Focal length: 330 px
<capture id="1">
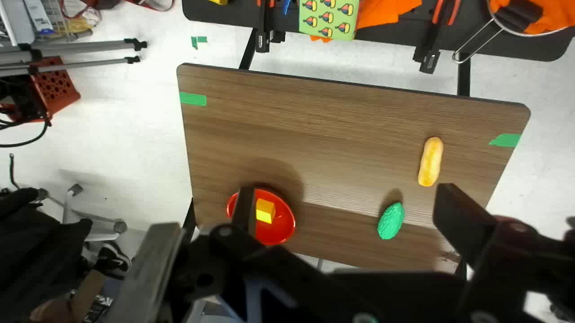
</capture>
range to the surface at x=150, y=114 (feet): 5
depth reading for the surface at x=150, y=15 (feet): 4
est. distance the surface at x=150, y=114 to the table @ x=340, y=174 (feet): 4
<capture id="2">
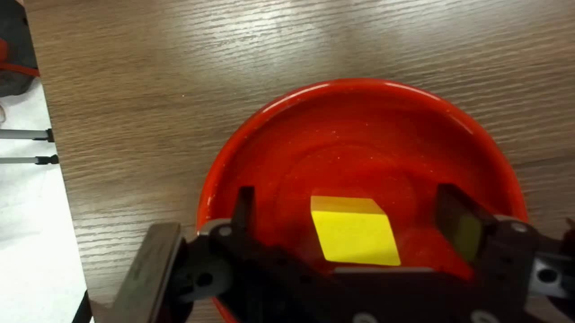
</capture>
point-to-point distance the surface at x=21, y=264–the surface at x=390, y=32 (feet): 4
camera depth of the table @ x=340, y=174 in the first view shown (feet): 2
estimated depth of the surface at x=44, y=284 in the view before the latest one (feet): 5
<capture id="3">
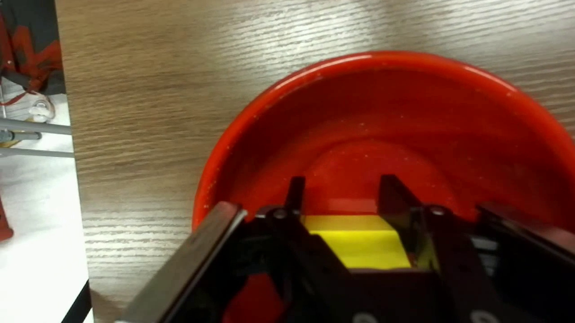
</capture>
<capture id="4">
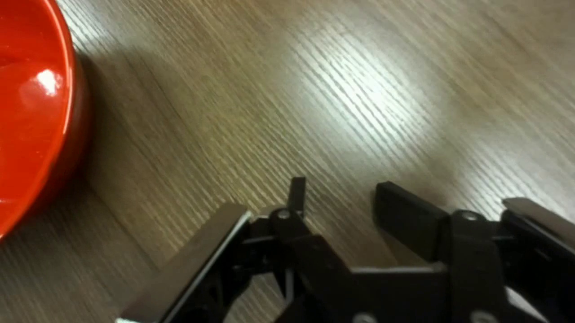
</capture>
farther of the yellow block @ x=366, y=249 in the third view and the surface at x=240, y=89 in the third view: surface at x=240, y=89 in the third view
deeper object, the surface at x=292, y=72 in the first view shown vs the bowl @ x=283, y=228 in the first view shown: surface at x=292, y=72 in the first view shown
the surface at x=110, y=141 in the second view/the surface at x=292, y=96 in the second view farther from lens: surface at x=110, y=141 in the second view
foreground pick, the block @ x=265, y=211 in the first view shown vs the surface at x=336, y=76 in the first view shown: block @ x=265, y=211 in the first view shown
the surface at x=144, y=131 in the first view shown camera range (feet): 6
